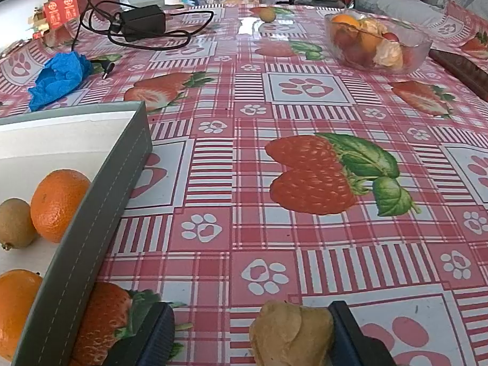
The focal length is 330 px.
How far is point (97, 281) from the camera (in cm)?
13.8
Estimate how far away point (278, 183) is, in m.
0.180
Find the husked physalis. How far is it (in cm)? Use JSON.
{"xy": [290, 344], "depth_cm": 10.0}
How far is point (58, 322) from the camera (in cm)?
10.2
